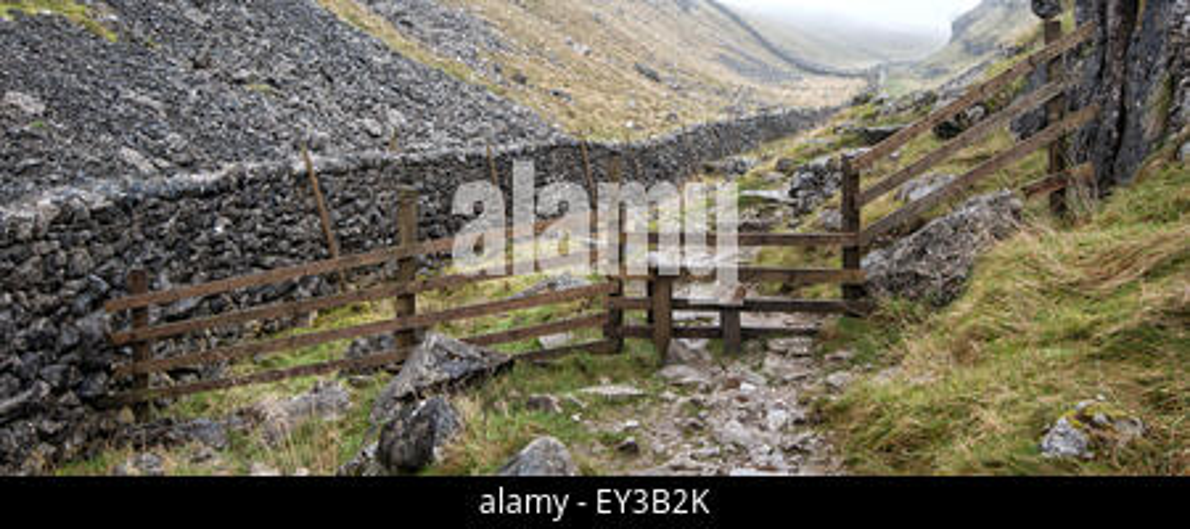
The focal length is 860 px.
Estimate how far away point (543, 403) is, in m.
7.250
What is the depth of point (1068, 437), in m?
4.824
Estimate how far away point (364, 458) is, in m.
6.223
